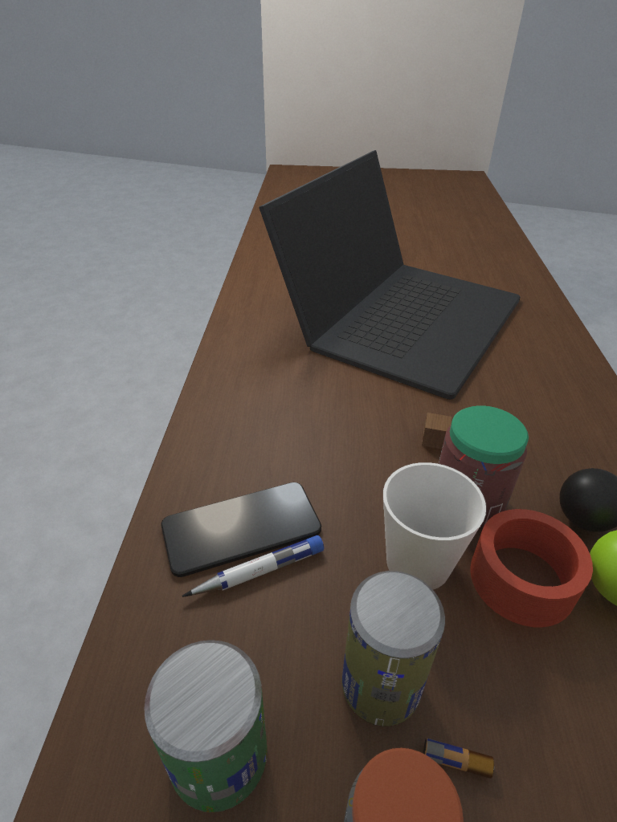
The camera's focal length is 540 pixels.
Prompt: What distance is there between the phone at (238, 528) and point (557, 656) in millimetres?
Response: 321 millimetres

Prompt: Depth reading at the battery at (459, 758) in millimetres?
Response: 402 millimetres

Prompt: Is it the case that the block at (435, 430) lies farther from the camera than the jar at (487, 453)?
Response: yep

Prompt: Say whether the phone at (238, 528) sits closer to the lens than point (413, 598) does.
Response: nope

Prompt: What's farther from the viewpoint: point (435, 814) or point (21, 129)?
Response: point (21, 129)

Prompt: Depth of point (136, 251) from the viewer in millimetres?
Response: 2801 millimetres

Prompt: What's the camera's distance to point (557, 656) in millimetres?
Response: 477 millimetres

Prompt: Kindly provide the distance between the jar at (487, 453) and the block at (435, 430). Report lengths in millimetres.
Response: 151 millimetres

